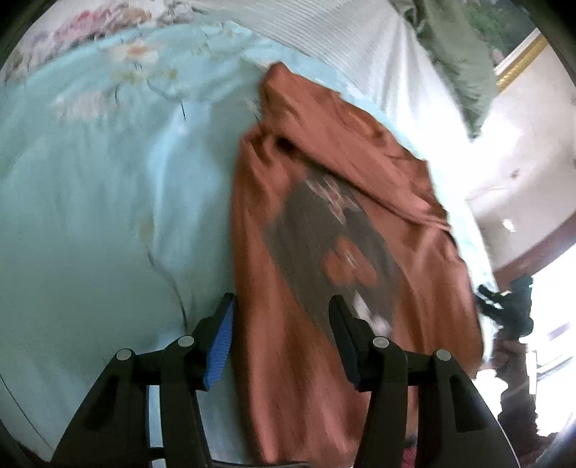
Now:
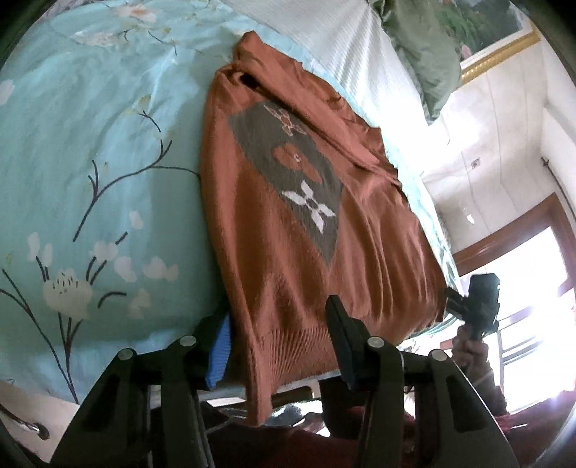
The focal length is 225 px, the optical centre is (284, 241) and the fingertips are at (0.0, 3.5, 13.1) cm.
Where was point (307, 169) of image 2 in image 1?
[362, 270]
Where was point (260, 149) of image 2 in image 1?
[308, 269]
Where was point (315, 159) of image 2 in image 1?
[369, 246]
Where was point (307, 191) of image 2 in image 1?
[361, 308]
